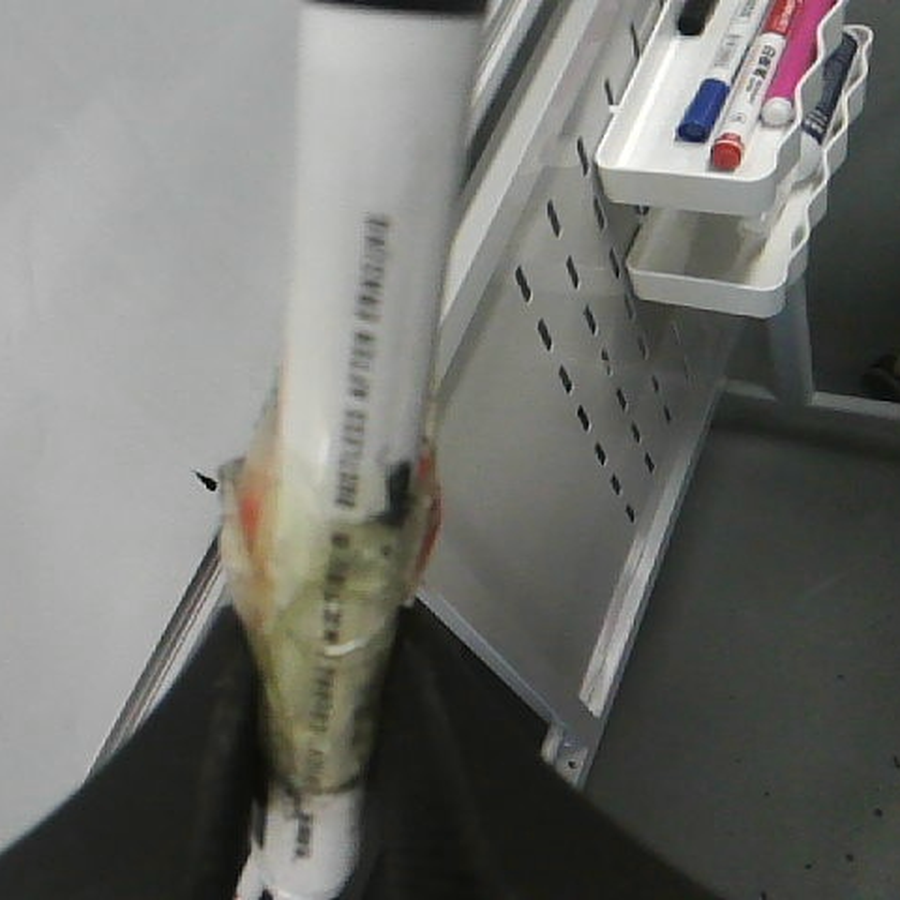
Do I correct left or right to get aligned with the white tray at (651, 167)?
Right

left or right of the gripper, the marker at (743, 111)?
Right

Would moving the gripper 17 cm in its pointing direction leave it still before the marker at (743, 111)?
Yep

What advance is still needed to bring the fingertips level with the white tray at (651, 167), in centimetres?
Approximately 37.9 cm

What's the gripper-frame vertical offset between the gripper's line and the white tray at (651, 167), in centimetres?
2.4 cm up

